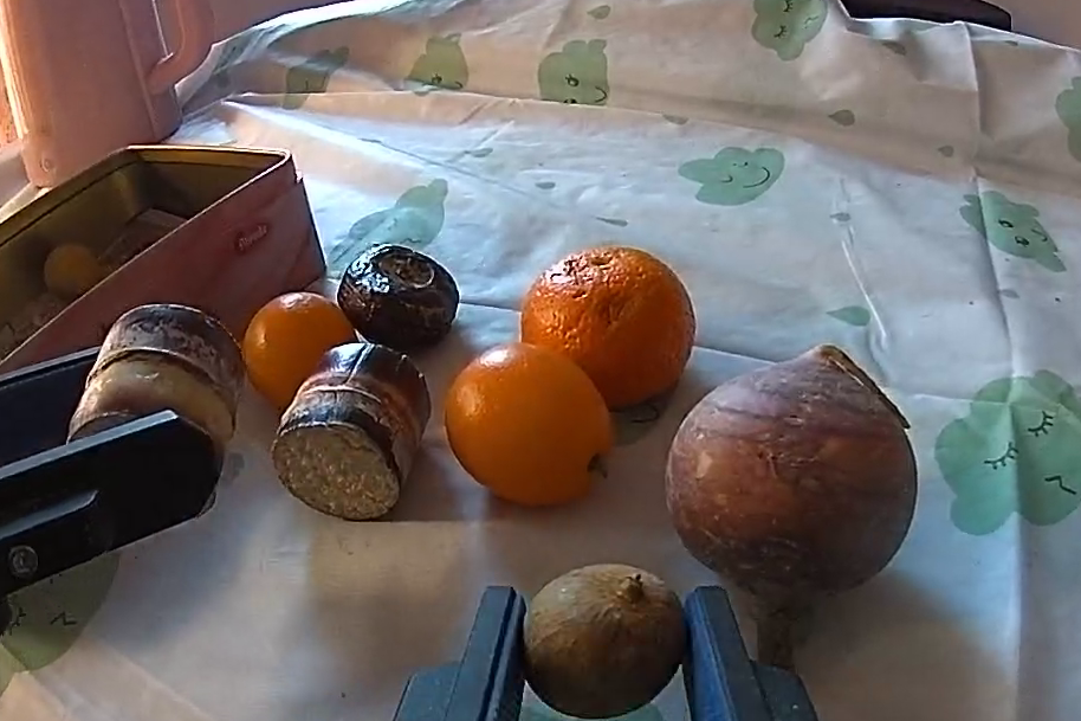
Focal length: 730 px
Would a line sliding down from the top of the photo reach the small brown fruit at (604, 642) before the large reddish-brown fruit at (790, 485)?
No
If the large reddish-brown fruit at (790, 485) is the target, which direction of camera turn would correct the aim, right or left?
Right
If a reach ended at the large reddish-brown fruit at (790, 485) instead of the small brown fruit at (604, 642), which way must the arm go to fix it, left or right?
Left
